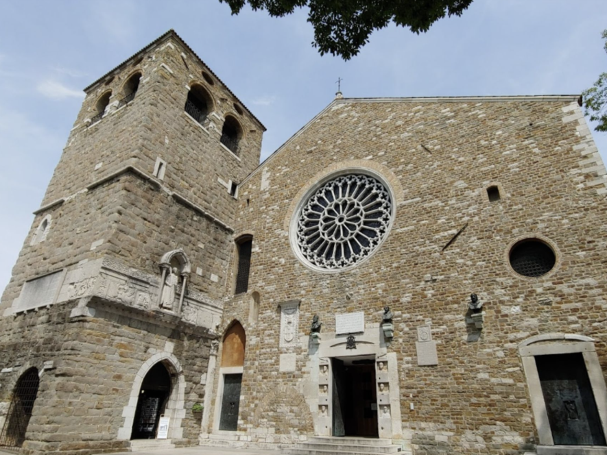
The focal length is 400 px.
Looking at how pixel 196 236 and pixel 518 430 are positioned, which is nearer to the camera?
pixel 518 430

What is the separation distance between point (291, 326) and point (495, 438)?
5.33m

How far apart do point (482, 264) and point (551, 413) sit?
3.06m

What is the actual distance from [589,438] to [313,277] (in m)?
6.75

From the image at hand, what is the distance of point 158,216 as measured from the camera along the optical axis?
11206 mm

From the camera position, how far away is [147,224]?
10812 mm

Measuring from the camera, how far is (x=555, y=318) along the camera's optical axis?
7.63 m

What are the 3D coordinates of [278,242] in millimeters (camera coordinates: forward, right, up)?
(12359, -774, -474)

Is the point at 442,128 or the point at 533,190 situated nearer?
the point at 533,190

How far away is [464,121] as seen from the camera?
10.8m

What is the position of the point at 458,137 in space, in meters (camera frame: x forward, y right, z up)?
(10.60, 4.14, 2.41)

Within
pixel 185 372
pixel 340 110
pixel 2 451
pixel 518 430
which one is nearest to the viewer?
pixel 518 430

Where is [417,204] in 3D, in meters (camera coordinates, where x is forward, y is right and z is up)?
(10.32, 2.95, 0.60)

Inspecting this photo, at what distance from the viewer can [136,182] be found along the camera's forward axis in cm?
1085

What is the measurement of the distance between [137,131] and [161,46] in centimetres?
407

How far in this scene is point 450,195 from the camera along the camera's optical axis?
9895 millimetres

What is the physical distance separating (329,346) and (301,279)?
212cm

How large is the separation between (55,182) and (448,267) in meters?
12.4

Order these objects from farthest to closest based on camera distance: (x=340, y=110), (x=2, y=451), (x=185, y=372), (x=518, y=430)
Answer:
(x=340, y=110), (x=185, y=372), (x=2, y=451), (x=518, y=430)

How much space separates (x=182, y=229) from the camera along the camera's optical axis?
11.9 m

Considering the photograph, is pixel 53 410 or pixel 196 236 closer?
pixel 53 410

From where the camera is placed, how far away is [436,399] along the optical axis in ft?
27.0

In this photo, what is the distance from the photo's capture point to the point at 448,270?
29.9 ft
